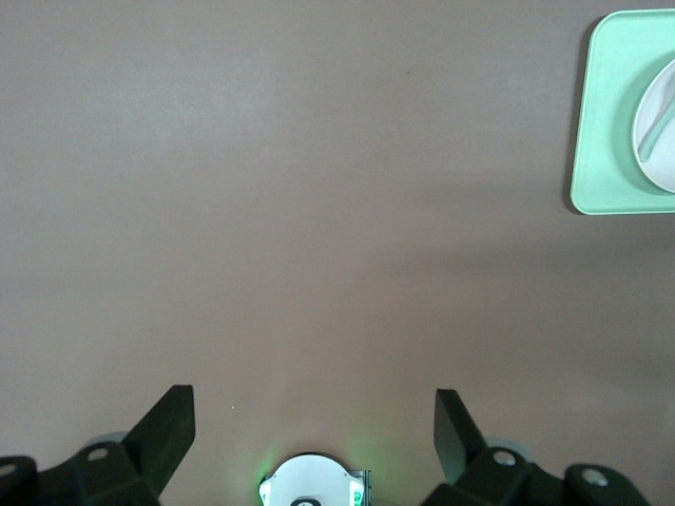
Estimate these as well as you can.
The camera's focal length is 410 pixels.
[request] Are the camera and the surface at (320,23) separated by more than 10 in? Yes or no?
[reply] Yes.
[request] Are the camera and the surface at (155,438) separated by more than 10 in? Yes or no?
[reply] No.
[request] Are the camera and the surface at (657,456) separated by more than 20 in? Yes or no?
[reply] Yes.
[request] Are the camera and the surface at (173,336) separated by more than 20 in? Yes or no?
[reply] Yes.
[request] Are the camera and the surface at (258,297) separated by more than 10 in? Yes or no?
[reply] Yes.
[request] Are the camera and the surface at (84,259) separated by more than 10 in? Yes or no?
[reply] Yes.
